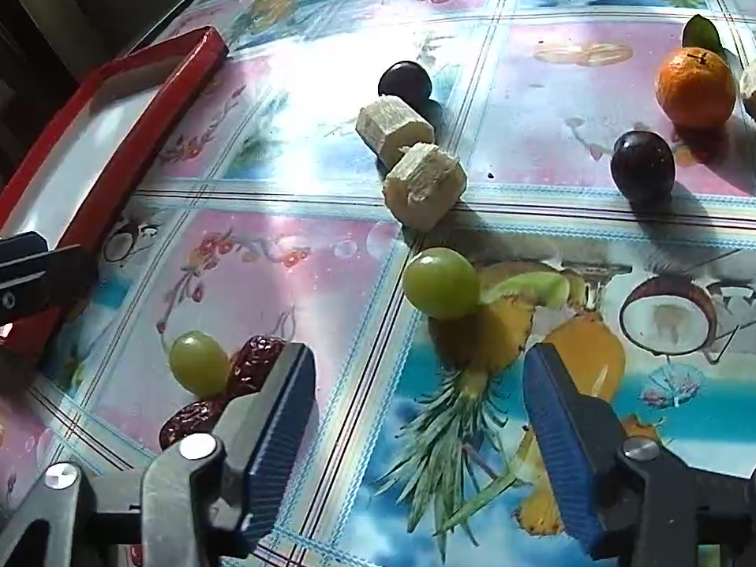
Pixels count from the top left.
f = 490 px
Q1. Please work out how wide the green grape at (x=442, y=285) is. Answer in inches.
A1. 1.0 in

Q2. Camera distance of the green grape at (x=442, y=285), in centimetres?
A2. 15.7 cm

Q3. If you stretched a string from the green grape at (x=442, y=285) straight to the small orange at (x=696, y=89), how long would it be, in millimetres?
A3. 129 mm

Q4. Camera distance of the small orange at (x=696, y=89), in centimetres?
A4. 16.7 cm

